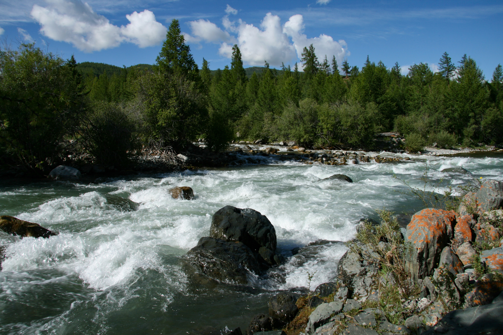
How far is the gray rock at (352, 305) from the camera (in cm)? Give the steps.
Endpoints: (342, 309), (361, 305)
True size: about 28.3 cm
Size in pixels = sqrt((361 - 342)^2 + (309 - 305)^2) = 19 px
Focal length: about 270 px
Distance from the camera = focal length * true size / size in pixels = 270 * 28.3 / 19 = 402.2 cm
